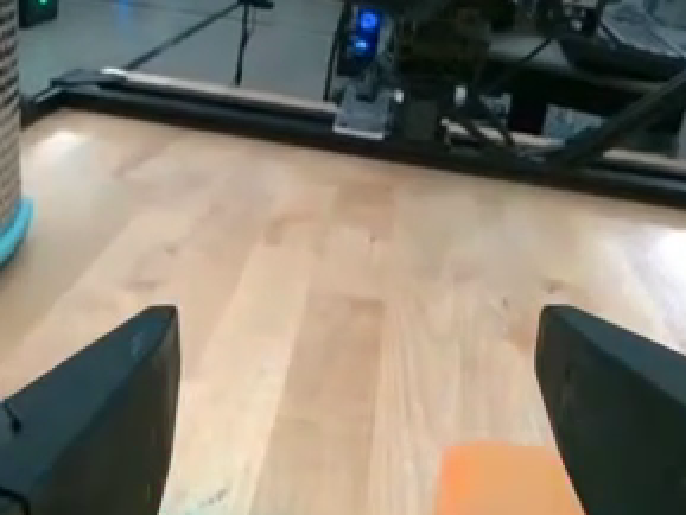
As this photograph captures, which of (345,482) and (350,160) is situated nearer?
(345,482)

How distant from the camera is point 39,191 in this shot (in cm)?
57.1

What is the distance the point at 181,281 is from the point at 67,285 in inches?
2.74

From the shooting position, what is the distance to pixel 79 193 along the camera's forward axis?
1.896 ft

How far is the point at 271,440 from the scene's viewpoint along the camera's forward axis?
14.46 inches

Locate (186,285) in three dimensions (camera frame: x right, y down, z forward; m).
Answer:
(-0.099, 0.017, 0.481)

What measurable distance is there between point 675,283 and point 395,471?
0.330 m

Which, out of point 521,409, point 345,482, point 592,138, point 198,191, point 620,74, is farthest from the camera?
point 620,74

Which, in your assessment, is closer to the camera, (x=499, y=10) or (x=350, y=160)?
(x=499, y=10)

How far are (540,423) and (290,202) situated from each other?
0.288 meters

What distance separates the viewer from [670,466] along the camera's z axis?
8.0cm

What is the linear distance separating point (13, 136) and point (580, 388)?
42.4 centimetres

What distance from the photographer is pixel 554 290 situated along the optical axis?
55.3 centimetres

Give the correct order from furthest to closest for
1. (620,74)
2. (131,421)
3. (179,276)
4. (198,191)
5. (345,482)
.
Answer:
(620,74)
(198,191)
(179,276)
(345,482)
(131,421)

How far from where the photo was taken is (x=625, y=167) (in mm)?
781

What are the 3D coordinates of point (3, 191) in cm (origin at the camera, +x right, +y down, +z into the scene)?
(-20.3, -4.0, 44.5)

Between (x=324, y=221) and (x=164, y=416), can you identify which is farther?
(x=324, y=221)

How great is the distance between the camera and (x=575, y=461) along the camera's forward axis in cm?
10.0

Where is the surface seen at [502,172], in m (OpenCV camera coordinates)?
(0.151, -0.083, 0.747)

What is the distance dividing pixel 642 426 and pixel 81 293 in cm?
41.4

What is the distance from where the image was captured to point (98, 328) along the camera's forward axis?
0.424 meters

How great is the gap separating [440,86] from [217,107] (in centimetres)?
22.5

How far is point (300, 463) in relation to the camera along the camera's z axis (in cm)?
35.6
